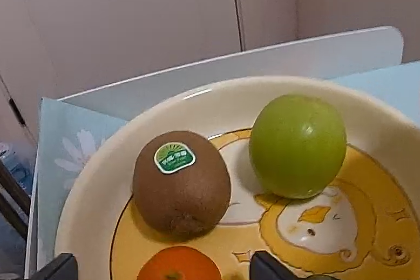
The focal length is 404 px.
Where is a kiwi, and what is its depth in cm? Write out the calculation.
Position in the image: (181, 183)
Endpoints: (132, 182), (231, 189)
Size in pixels = sqrt((231 - 132)^2 + (189 - 182)^2) = 99 px
Real size ≈ 5.0 cm
Distance = focal length * real size / size in pixels = 404 * 5.0 / 99 = 20.4 cm
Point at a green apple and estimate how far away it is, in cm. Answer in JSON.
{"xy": [297, 146], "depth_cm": 18.4}
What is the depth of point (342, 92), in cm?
22.1
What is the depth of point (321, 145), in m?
0.183
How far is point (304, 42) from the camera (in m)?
0.260
